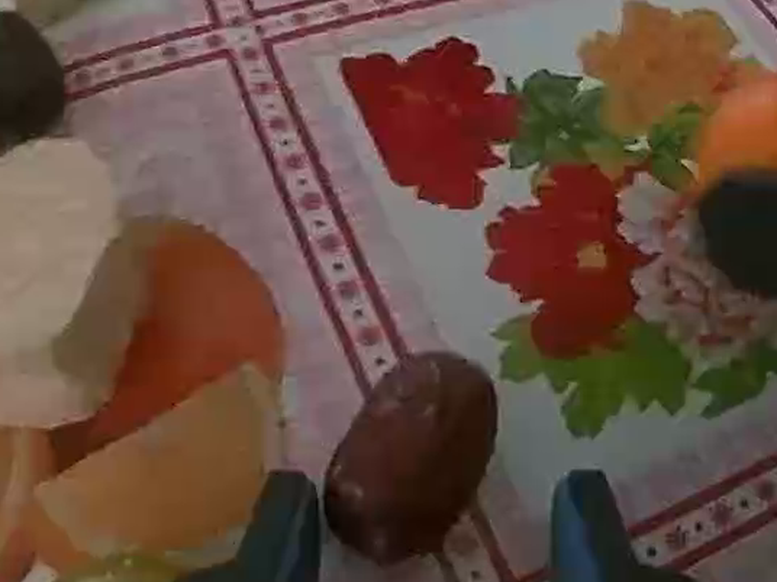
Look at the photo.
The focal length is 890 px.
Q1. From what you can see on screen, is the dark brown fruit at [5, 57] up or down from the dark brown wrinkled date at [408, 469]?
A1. Up.

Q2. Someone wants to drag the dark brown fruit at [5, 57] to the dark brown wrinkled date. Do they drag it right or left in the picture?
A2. Right.

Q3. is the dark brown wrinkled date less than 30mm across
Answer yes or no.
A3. Yes.

